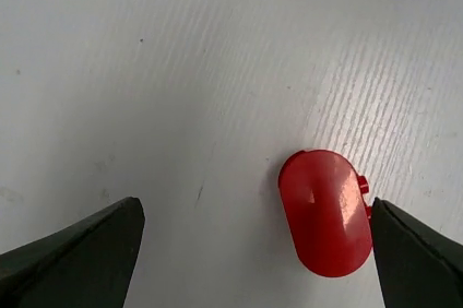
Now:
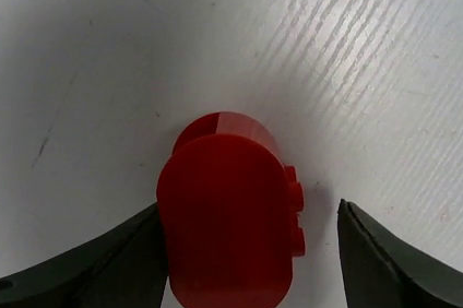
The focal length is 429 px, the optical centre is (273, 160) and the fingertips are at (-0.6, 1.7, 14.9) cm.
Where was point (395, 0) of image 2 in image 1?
[394, 61]
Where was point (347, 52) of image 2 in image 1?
[374, 97]
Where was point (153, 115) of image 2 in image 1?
[263, 159]
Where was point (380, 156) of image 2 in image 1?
[412, 158]
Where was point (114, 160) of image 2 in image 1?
[243, 192]
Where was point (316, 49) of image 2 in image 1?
[354, 100]
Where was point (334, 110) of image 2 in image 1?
[375, 134]
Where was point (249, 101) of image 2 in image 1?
[320, 139]
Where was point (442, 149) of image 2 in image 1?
[453, 145]
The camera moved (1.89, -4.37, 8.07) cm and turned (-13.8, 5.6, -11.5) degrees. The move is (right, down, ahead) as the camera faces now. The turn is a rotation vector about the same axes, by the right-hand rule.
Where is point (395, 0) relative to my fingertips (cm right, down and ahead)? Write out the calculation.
In image 1: (394, 61)
Lens distortion: small
With the camera's turn undone = (394, 61) rotated by (13.8, -5.6, 11.5) degrees = (387, -27)
Parallax in y = -27 - 0 = -27 px
Pixels from centre = -27 - 160 = -187 px
Depth = (focal length * move down - pixels from centre * move ahead) / parallax = (429 * (-4.37) - (-187) * 8.07) / (-27) = (-1874.73 - (-1509.09)) / (-27) = -365.64 / (-27) = 13.5 cm
Right of the camera = (x - centre x) * depth / focal length = (395 - 273) * 13.5 / 429 = 3.8 cm
Down from the camera = (y - centre y) * depth / focal length = (0 - 160) * 13.5 / 429 = -5.0 cm
From the fingertips = (right, down, depth) - fingertips = (3.8, -5.0, 13.5) - (-0.6, 1.7, 14.9) = (4.4, -6.7, -1.4) cm
If I closed now, would that point be between the fingertips? no
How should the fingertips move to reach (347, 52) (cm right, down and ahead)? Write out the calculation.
In image 1: (374, 97)
Lens distortion: small
With the camera's turn undone = (374, 97) rotated by (13.8, -5.6, 11.5) degrees = (357, 7)
Parallax in y = 7 - 52 = -45 px
Pixels from centre = 7 - 160 = -153 px
Depth = (focal length * move down - pixels from centre * move ahead) / parallax = (429 * (-4.37) - (-153) * 8.07) / (-45) = (-1874.73 - (-1234.71)) / (-45) = -640.02 / (-45) = 14.2 cm
Right of the camera = (x - centre x) * depth / focal length = (347 - 273) * 14.2 / 429 = 2.4 cm
Down from the camera = (y - centre y) * depth / focal length = (52 - 160) * 14.2 / 429 = -3.6 cm
From the fingertips = (right, down, depth) - fingertips = (2.4, -3.6, 14.2) - (-0.6, 1.7, 14.9) = (3.0, -5.3, -0.7) cm
If I closed now, would that point be between the fingertips? no
